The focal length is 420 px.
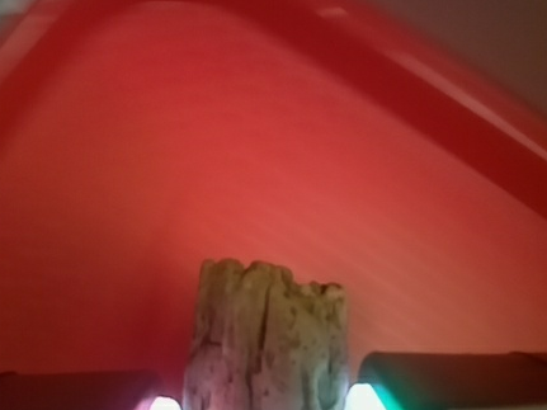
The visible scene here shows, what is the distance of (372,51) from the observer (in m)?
0.120

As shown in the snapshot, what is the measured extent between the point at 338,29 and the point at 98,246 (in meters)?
0.092

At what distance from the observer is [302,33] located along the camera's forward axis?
0.124 metres

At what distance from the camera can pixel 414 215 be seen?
125mm

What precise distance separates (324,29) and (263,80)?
0.072 feet

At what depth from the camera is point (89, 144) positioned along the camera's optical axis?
121 mm

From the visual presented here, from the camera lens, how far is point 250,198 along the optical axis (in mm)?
122

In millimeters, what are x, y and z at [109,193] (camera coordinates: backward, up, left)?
(-119, 4, 48)

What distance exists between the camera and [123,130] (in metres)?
0.122

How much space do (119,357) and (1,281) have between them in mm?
42

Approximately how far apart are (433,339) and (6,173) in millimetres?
134

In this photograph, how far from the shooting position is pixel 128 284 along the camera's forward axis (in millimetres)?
116

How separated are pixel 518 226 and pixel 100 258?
0.124 metres

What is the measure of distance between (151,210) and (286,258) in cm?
4.1

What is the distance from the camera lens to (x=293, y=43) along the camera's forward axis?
5.04 inches

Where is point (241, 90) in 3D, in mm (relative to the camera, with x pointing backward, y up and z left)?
(-126, 34, 9)

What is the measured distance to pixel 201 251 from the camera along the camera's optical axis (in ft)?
0.390

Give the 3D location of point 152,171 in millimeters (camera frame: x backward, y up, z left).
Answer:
(-121, 10, 35)
